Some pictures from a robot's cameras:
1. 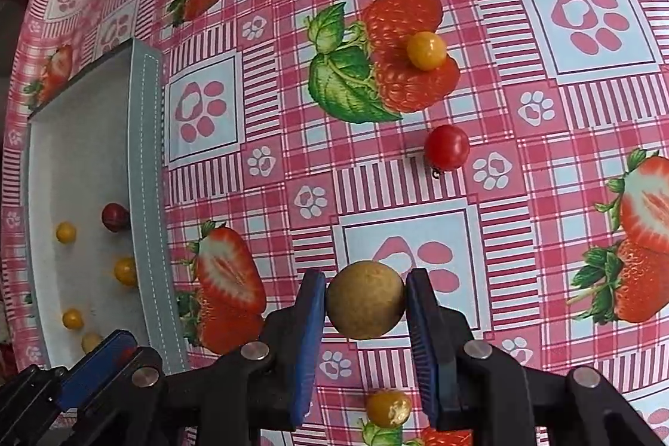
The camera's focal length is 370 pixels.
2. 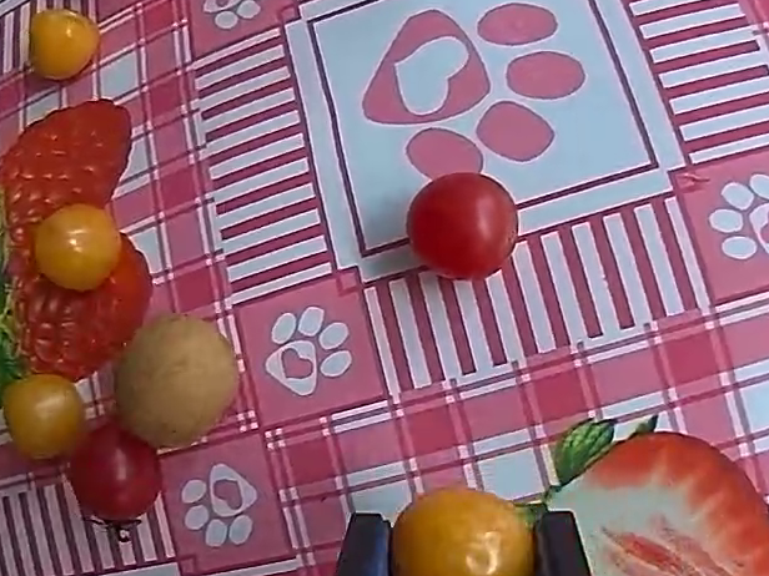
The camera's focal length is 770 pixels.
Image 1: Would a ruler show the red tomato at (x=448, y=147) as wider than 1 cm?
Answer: yes
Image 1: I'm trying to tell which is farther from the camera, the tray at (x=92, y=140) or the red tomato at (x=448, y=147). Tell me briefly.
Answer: The tray is the more distant one.
